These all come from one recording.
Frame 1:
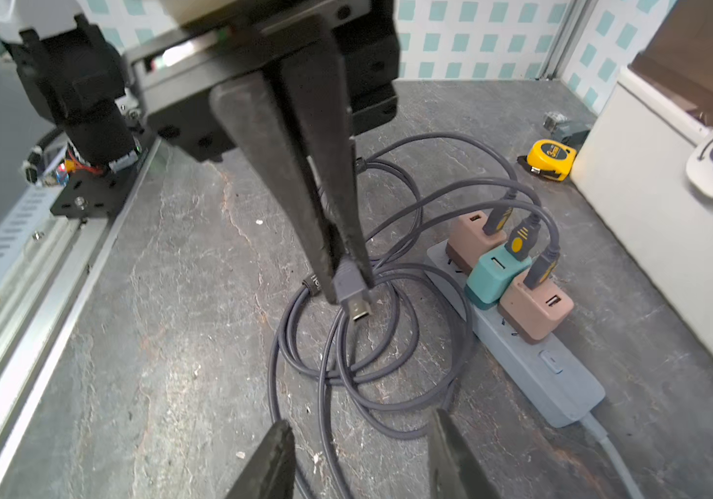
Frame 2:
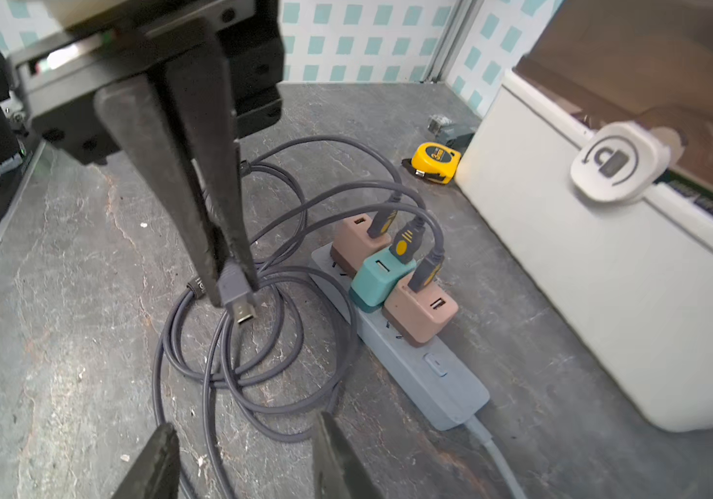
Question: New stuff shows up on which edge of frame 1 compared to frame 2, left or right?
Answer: left

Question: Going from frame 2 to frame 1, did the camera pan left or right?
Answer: left

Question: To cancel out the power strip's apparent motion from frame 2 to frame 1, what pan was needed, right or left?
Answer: right

